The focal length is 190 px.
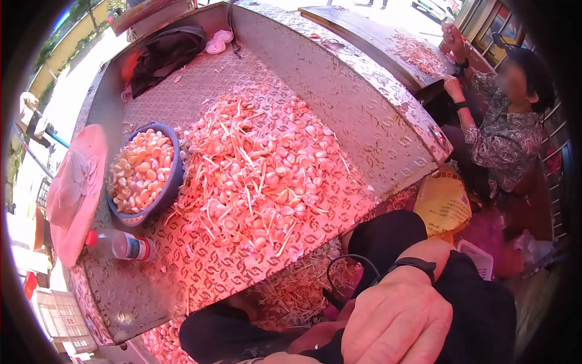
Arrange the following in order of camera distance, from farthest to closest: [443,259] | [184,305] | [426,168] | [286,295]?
1. [286,295]
2. [184,305]
3. [426,168]
4. [443,259]

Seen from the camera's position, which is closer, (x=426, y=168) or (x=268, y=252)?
(x=426, y=168)

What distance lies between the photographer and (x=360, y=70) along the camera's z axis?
30.6 cm

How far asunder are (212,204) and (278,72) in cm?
50.2

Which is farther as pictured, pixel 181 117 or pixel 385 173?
pixel 181 117

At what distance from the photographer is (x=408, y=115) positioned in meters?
0.272

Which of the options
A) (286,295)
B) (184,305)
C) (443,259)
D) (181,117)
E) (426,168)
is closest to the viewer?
(443,259)

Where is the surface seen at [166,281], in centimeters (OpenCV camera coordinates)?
(-32.6, 24.4, 37.1)

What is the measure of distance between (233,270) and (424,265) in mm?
378

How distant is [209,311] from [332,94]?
0.722 metres

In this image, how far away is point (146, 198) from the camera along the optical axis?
13.66 inches

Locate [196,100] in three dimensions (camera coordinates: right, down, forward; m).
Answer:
(-0.340, -0.320, 0.562)

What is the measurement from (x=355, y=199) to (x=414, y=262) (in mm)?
287

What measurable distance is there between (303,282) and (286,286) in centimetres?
6.7

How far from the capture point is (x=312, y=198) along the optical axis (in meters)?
0.429

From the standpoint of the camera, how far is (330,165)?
0.457 m

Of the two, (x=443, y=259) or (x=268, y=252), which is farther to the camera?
(x=268, y=252)

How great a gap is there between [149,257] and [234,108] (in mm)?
498

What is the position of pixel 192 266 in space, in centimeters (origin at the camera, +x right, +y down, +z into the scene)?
(-24.2, 19.2, 38.9)

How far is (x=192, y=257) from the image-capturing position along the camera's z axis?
15.54 inches

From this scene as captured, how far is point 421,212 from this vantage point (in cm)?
61.2

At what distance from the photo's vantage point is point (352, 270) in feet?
2.266

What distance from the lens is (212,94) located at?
56.8 cm
